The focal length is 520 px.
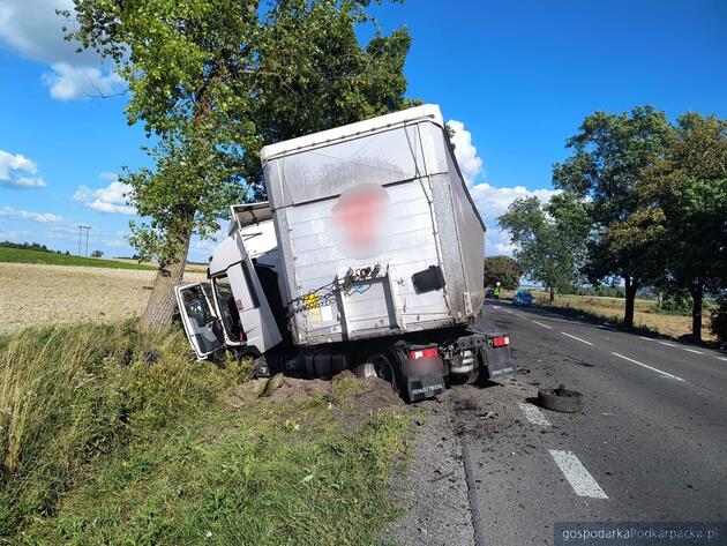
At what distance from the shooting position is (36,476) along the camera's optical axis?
4.11m

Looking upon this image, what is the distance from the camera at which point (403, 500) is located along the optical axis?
157 inches

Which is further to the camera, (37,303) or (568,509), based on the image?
(37,303)

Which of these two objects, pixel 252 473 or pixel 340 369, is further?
pixel 340 369

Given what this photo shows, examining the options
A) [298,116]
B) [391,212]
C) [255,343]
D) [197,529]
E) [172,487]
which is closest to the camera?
[197,529]

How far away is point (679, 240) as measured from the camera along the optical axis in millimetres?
23984

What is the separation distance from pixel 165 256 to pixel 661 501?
9.00m

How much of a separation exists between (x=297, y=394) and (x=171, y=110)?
6.29 m

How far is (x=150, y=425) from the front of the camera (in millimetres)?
5395

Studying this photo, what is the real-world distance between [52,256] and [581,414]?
87798 millimetres

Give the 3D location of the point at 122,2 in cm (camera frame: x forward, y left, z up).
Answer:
(909, 425, 476)

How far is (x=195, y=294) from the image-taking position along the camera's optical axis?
408 inches

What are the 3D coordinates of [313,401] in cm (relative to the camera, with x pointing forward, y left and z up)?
(683, 67, -170)

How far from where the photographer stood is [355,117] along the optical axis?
46.8 ft

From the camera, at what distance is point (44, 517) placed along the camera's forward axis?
3.86 metres

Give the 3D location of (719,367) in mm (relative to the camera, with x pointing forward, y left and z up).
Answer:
(12484, -8623, -2292)

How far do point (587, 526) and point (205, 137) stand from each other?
9057 mm

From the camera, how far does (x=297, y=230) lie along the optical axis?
707cm

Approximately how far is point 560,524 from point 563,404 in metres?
3.41

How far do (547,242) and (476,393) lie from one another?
56319mm

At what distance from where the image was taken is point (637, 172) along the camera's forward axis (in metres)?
30.2

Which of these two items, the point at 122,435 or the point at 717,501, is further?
the point at 122,435

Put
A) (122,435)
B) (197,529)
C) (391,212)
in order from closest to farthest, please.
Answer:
(197,529), (122,435), (391,212)
